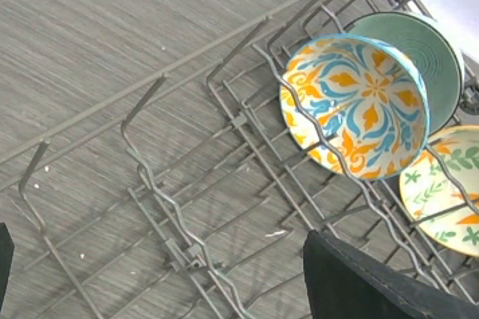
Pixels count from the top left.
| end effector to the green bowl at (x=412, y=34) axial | 253 mm |
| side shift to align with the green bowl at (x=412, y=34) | Right by 189 mm |
